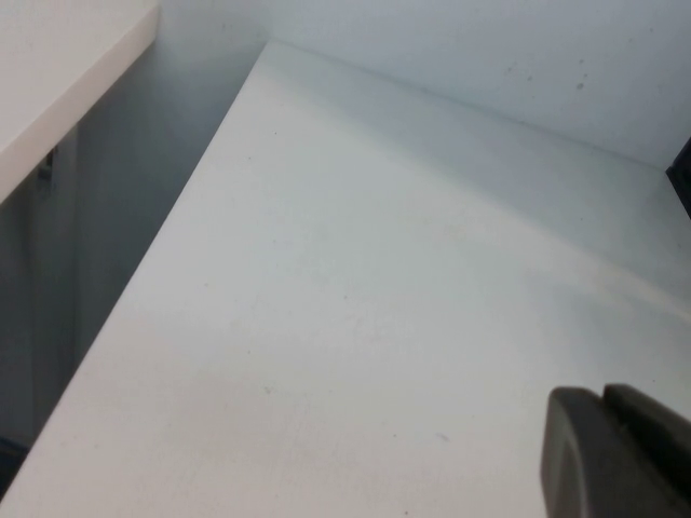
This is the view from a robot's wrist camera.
What distance is the spot at (x=90, y=130) from the camera at (inches)? Number only.
23.2
Camera-to-spot at (x=687, y=28) range (inches)? Number only.
20.2
Determine whether the spot at (x=234, y=189) or the spot at (x=194, y=133) is closer to the camera.
spot at (x=234, y=189)
Between the spot at (x=528, y=202) and the spot at (x=49, y=217), which is at greater depth?
spot at (x=49, y=217)
Guess how far the spot at (x=64, y=426) is from the lens. (in inches) Number only.
8.7
